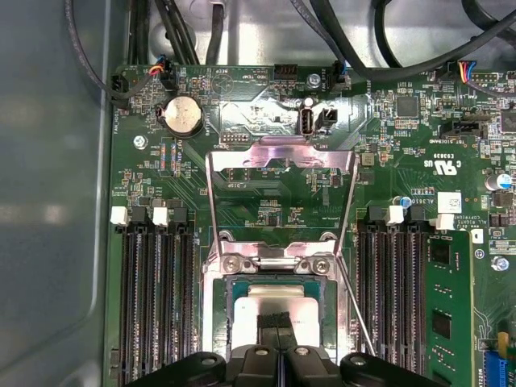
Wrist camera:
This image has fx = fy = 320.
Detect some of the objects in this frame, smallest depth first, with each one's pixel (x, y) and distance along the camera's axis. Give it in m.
black cable: [322, 32], 0.129 m
black cable: [77, 47], 0.137 m
black cable: [354, 61], 0.151 m
black cable: [471, 84], 0.160 m
blue connector: [496, 367], 0.161 m
black memory slot: [166, 351], 0.166 m
black memory slot: [185, 329], 0.167 m
black memory slot: [149, 300], 0.167 m
metal CPU socket bracket: [323, 257], 0.167 m
silver cylindrical capacitor: [493, 182], 0.168 m
black memory slot: [127, 239], 0.168 m
black memory slot: [362, 276], 0.168 m
green motherboard: [411, 179], 0.173 m
black cable: [177, 20], 0.186 m
black cable: [172, 35], 0.187 m
black cable: [377, 22], 0.187 m
black cable: [132, 39], 0.192 m
black cable: [217, 30], 0.194 m
black cable: [143, 19], 0.194 m

